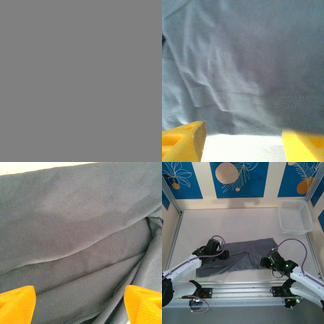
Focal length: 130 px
Need to align with the shirt at pixel [71, 229]: what's my horizontal and vertical correction? I need it in m. Format: JSON Count left and down as positive.
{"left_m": 0.012, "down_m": -0.009}
How much reach is still needed along the approach axis to get level with the shirt at pixel [71, 229]? I need it in m. Format: JSON
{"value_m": 0.103}
